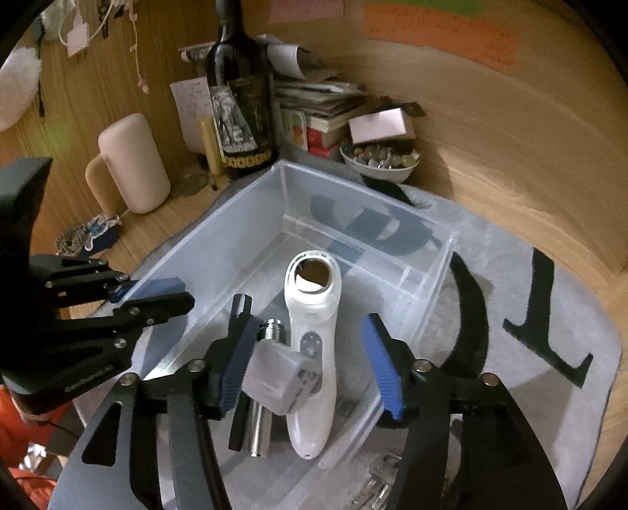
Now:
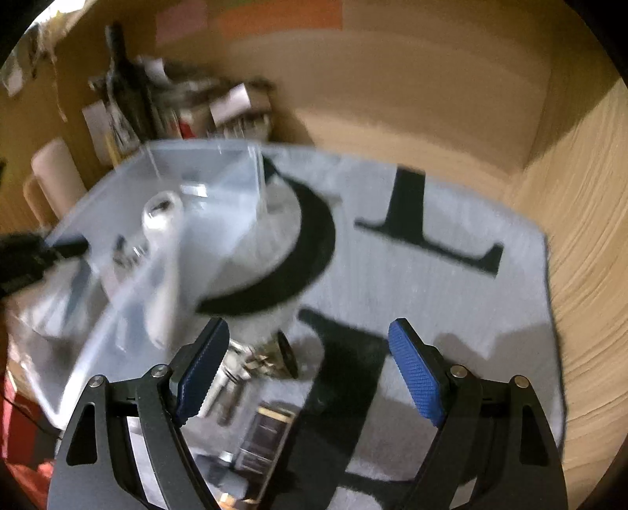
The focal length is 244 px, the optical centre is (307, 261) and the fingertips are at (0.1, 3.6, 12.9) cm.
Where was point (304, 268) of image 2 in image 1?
[463, 376]
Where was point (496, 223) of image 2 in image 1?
[595, 332]
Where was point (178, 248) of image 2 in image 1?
[333, 337]
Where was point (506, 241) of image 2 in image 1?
[596, 352]
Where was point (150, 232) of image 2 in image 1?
[298, 306]
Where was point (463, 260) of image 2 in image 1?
[568, 371]
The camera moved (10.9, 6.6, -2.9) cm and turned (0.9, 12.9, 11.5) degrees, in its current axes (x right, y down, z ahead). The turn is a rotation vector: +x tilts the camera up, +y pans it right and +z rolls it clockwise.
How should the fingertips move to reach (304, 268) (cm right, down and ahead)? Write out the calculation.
Same point in image 1: (463, 376)
Lens distortion: too large to triangulate
Estimated depth ≈ 20.7 cm
Right of the camera = (x - centre x) · depth / focal length = (304 - 307) · 20.7 / 244 = -0.3 cm
Down from the camera = (y - centre y) · depth / focal length = (268 - 261) · 20.7 / 244 = 0.6 cm
Offset = (right, down, depth) - fingertips = (-0.3, 0.6, 20.7) - (0.1, 3.6, 12.9) = (-0.4, -3.0, 7.8) cm
Between the fingers? no
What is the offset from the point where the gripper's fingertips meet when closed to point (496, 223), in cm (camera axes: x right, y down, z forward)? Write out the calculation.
Same point in image 1: (595, 332)
Lens distortion: too large to triangulate
Estimated depth ≈ 23.1 cm
Right of the camera ≈ 23.3 cm
Down from the camera ≈ -4.7 cm
Offset = (right, down, depth) - fingertips = (23.3, -4.7, 23.1) - (0.1, 3.6, 12.9) = (23.2, -8.3, 10.2) cm
Between the fingers? no
